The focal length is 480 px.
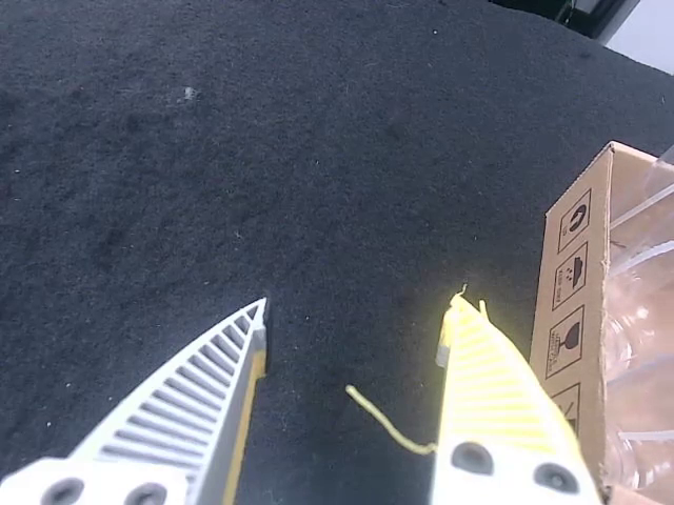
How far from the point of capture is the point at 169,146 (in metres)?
0.223

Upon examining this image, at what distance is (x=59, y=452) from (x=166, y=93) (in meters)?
0.168

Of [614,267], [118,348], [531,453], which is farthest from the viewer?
[614,267]

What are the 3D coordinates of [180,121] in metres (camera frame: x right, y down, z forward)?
(-0.070, -0.060, 0.233)

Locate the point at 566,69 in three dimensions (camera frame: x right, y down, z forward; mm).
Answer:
(167, -122, 332)

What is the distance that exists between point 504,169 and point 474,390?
192mm

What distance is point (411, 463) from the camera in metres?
0.170

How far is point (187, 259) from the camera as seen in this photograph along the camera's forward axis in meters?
0.195

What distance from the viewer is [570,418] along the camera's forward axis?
15.0cm

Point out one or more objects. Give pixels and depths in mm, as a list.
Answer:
- box [574, 274]: 191 mm

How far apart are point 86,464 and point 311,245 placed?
0.143 m

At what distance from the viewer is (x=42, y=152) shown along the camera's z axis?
0.208 metres

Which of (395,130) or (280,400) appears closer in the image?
(280,400)

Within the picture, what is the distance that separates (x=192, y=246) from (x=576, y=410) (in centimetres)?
15.1

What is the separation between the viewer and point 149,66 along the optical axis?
0.248 metres

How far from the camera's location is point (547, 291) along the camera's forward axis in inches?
8.29

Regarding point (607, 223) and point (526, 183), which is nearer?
point (607, 223)

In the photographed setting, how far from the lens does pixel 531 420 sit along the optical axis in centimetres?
8.8
